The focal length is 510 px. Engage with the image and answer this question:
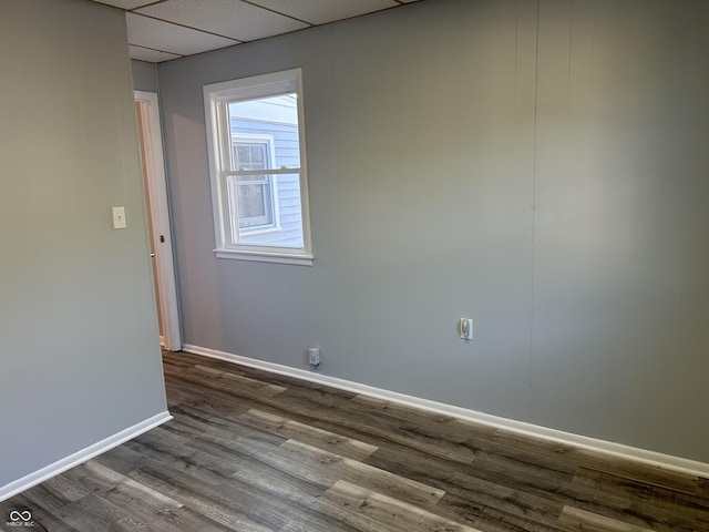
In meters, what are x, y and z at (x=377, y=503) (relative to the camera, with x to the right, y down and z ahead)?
(0.10, 1.08, 2.31)

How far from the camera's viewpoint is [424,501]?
7.58ft

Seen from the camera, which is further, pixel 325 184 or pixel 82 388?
pixel 325 184

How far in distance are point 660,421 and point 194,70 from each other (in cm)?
377

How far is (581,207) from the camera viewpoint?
8.34 feet

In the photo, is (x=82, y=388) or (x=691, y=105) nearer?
(x=691, y=105)

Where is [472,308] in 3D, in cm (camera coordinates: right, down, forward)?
(68, 25, 295)

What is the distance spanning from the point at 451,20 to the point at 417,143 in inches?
26.3

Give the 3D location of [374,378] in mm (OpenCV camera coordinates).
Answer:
(138, 758, 3430)

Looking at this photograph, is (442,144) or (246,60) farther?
(246,60)

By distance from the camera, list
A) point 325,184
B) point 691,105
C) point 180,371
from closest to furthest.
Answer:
point 691,105 < point 325,184 < point 180,371

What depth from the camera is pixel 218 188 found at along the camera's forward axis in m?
3.92

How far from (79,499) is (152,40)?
2764 millimetres

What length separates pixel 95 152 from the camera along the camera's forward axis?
8.96ft

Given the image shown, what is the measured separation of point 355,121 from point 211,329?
217 cm

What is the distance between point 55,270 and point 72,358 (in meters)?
0.48

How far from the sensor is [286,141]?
3613mm

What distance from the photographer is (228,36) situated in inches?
131

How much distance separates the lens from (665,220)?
7.73 ft

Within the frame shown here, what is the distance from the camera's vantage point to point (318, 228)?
3.48 metres

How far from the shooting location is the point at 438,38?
9.18 feet

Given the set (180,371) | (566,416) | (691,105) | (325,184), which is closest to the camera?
(691,105)

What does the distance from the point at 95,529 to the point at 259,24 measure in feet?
9.25
